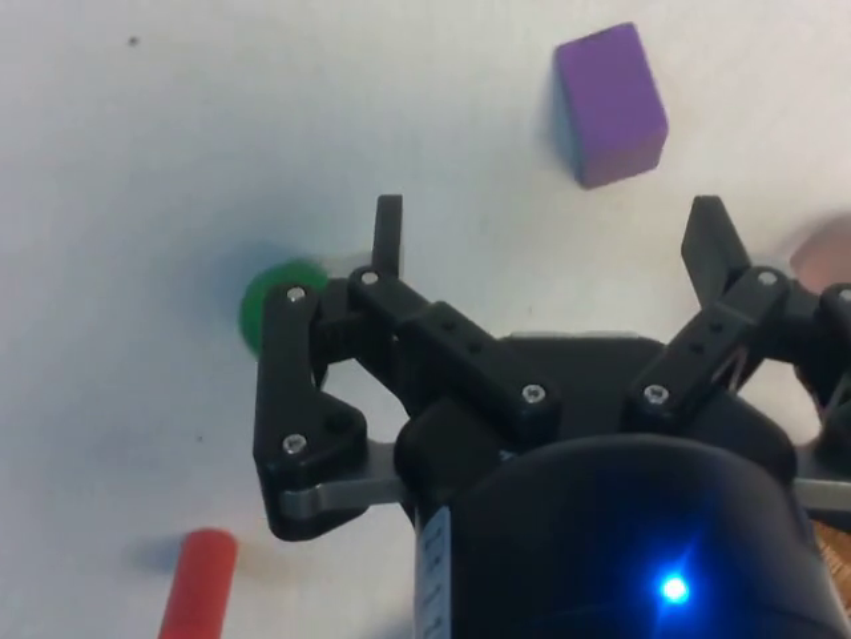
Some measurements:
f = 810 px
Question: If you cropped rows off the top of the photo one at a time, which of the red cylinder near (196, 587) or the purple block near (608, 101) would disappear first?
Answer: The purple block.

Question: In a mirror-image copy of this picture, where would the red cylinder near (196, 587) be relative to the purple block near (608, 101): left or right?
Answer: Right.

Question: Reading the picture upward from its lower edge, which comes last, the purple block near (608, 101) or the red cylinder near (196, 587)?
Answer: The purple block.

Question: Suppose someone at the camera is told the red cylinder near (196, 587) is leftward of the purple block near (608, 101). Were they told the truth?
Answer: Yes.

